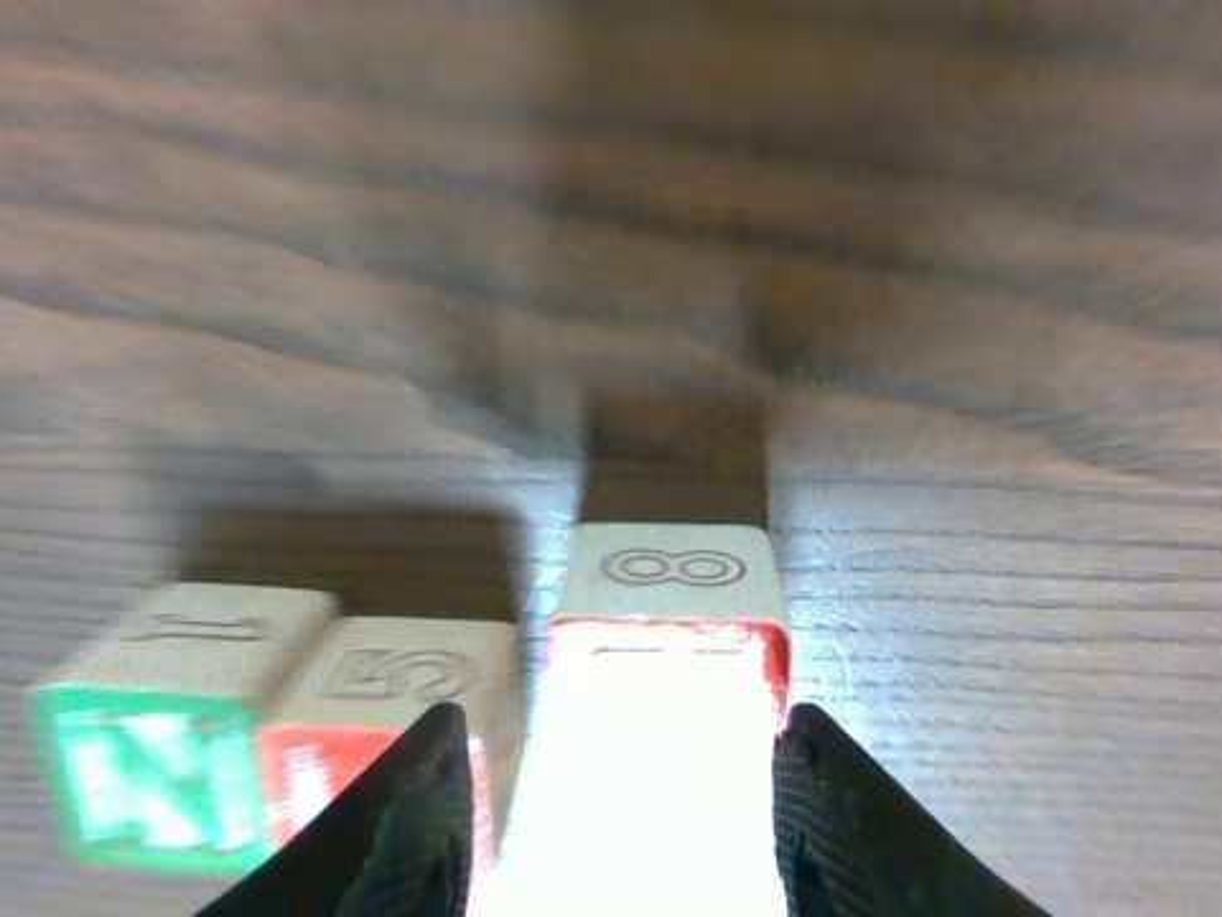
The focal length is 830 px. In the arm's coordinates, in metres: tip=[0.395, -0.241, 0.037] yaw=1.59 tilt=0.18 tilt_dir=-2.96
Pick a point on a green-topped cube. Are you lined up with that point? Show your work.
Green-topped cube: at (146, 709)
Spot straight below the gripper: (609, 715)
Error right in the picture ~ -0.062 m
Error up in the picture ~ -0.004 m
Picture right, in the arm's axes = (cos(yaw), sin(yaw)) = (cos(1.59), sin(1.59)) = (-0.019, 1.000)
Picture up, in the arm's axes = (-sin(yaw), cos(yaw)) = (-1.000, -0.019)
Move = error right * picture right + error up * picture up = -0.062 * (-0.019, 1.000) + (-0.004) * (-1.000, -0.019) = (0.005, -0.062) m
Target = tip + move = (0.395, -0.241) + (0.005, -0.062) = (0.400, -0.303) m
Length of the move = sqrt(0.005**2 + (-0.062)**2) = 0.062 m
Lined up (within 0.02 m)? 0.062 >= 0.02, so no
